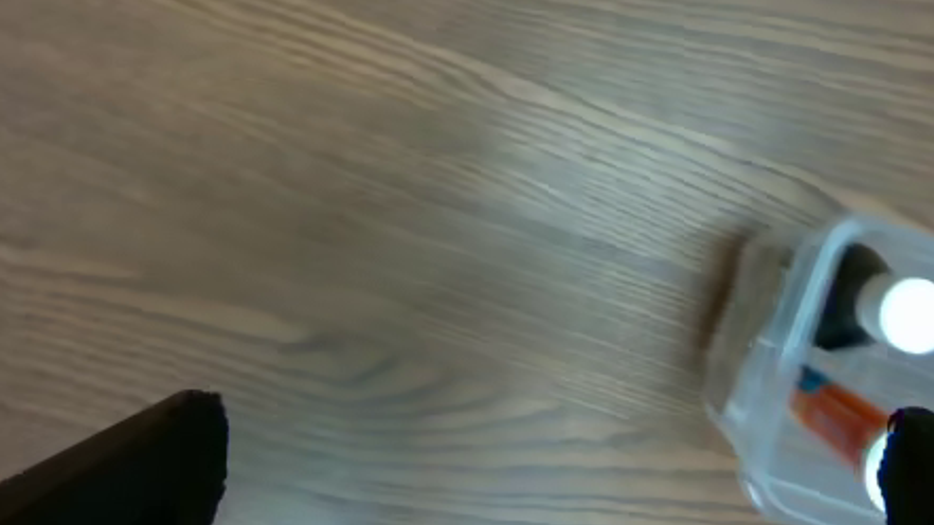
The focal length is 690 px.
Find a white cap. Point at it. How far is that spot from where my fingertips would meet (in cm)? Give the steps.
Where the fingertips would meet: at (545, 432), depth ≈ 9.5 cm
White cap: at (903, 305), depth ≈ 26.7 cm
Ahead = object depth - fingertip depth = 26.7 - 9.5 = 17.2 cm
Right of the fingertips ≈ 13.8 cm
Down from the fingertips ≈ 1.2 cm
Straight-line distance = √(ahead² + right² + down²) = √(17.2² + 13.8² + 1.2²) = 22.1 cm
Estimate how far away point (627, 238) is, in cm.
37.3
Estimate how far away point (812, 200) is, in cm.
38.4
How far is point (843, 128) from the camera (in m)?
0.387
